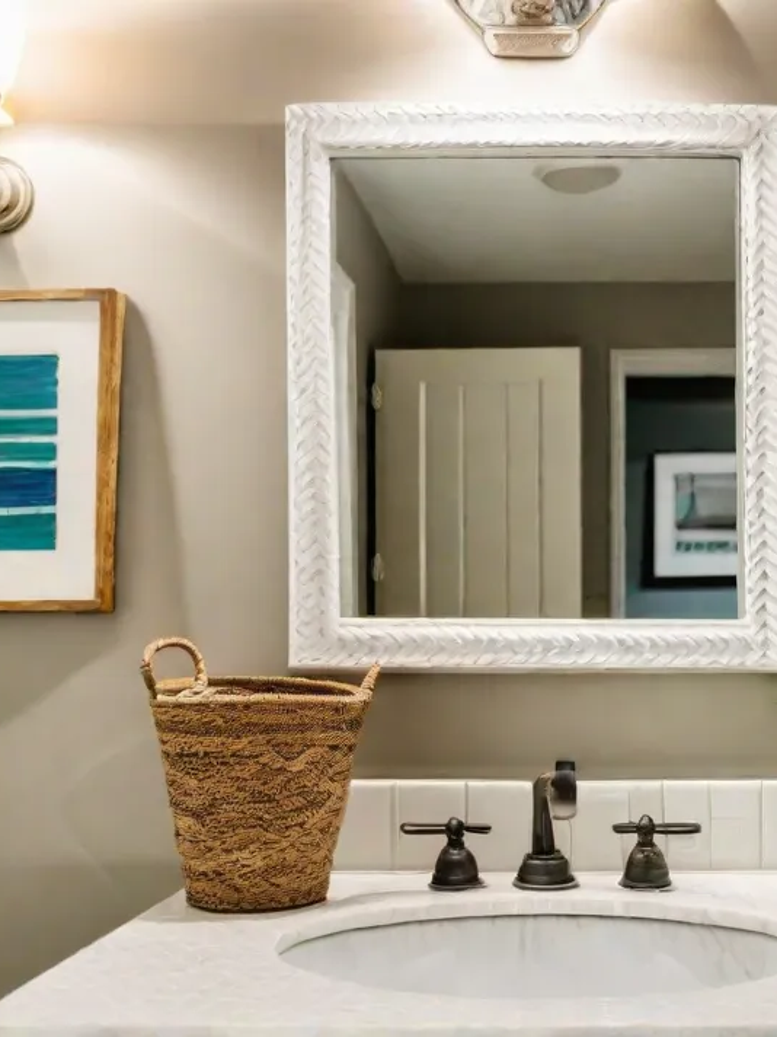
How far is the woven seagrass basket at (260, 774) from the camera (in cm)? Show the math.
Endpoints: (191, 641), (191, 906)
Real size ≈ 27.7 cm
Apparent size = 906 − 641 = 265 px
Focal length ≈ 1240 px
Distance from the camera = focal length × real size / apparent size = 1240 × 27.7 / 265 = 129.6 cm
